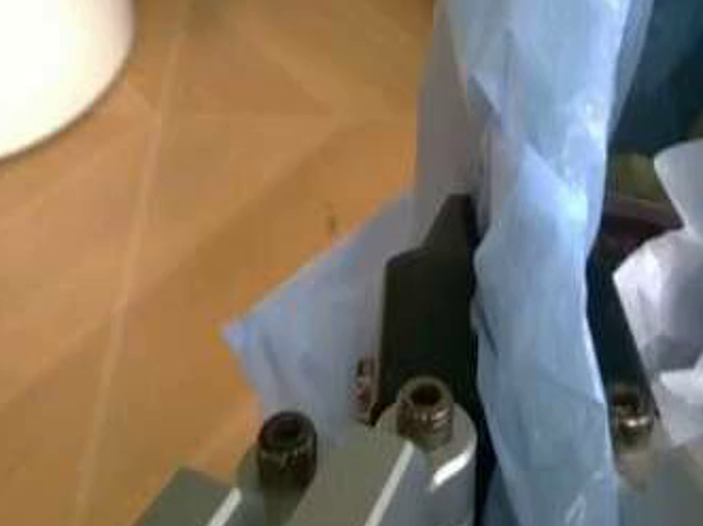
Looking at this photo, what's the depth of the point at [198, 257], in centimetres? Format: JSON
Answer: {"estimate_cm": 67.7}
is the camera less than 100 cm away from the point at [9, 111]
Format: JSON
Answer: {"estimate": true}
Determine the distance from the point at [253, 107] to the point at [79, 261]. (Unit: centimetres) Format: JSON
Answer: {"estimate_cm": 22.4}
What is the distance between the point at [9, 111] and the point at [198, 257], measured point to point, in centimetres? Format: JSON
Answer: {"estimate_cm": 21.9}
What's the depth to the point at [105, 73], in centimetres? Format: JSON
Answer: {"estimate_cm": 77.8}
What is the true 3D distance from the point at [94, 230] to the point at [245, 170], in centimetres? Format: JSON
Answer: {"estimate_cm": 15.0}
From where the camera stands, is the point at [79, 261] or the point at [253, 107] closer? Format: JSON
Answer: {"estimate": "point at [79, 261]"}
